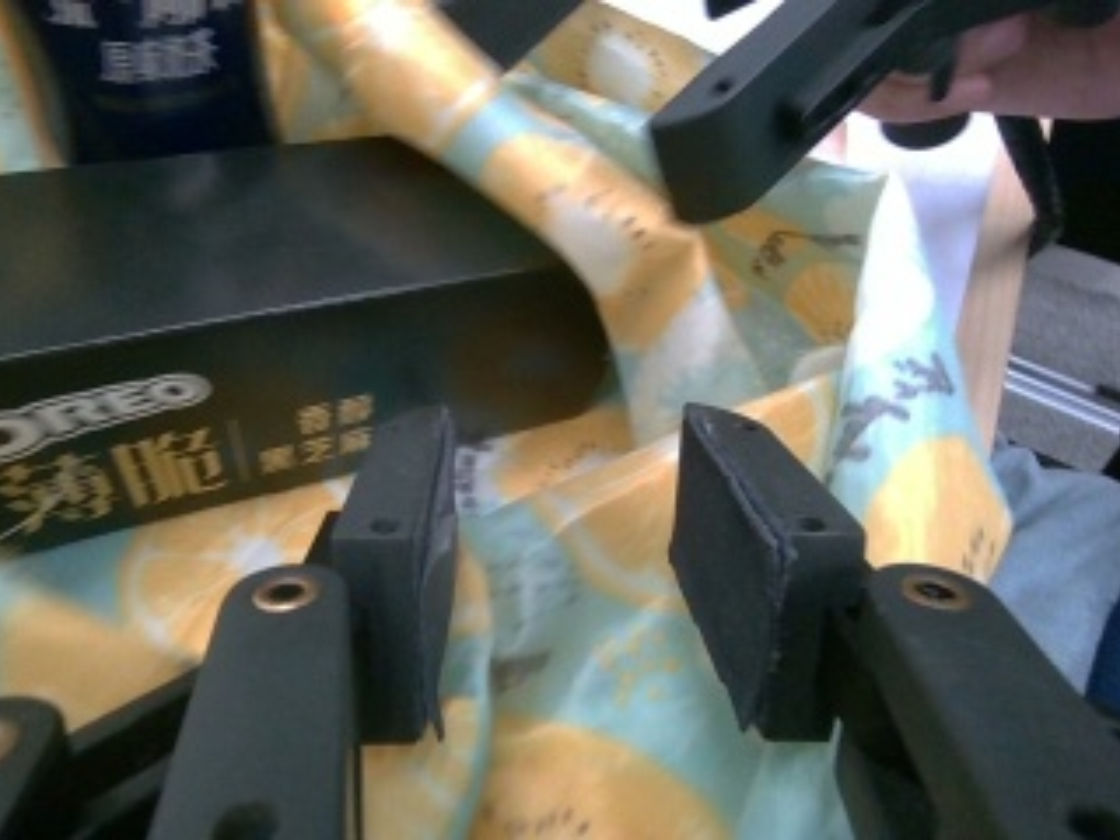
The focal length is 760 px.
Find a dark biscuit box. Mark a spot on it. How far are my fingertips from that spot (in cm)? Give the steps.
Where the fingertips would meet: pixel (562, 463), depth ≈ 11.2 cm
Dark biscuit box: pixel (92, 348), depth ≈ 11.5 cm
Forward = object depth - fingertip depth = 11.5 - 11.2 = 0.3 cm
Right of the fingertips ≈ -7.1 cm
Down from the fingertips ≈ -1.7 cm
Straight-line distance = √(forward² + right² + down²) = √(0.3² + (-7.1)² + (-1.7)²) = 7.3 cm
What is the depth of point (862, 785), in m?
0.07
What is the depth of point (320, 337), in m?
0.12
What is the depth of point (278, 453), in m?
0.14
